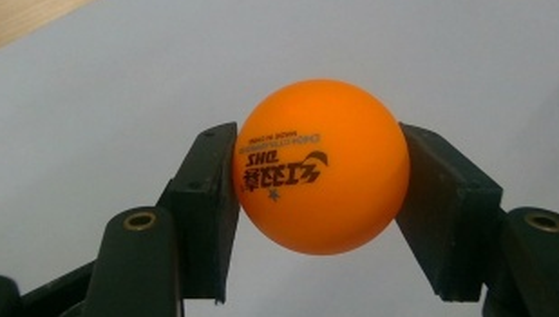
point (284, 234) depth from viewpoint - 8.6 cm
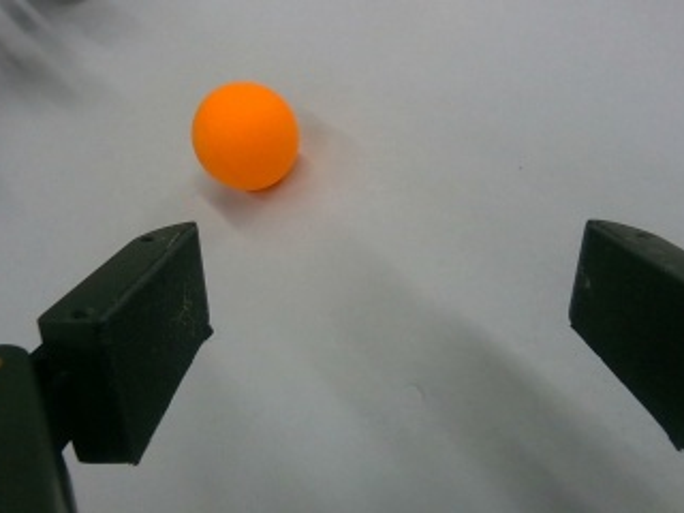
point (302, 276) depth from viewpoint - 16.3 cm
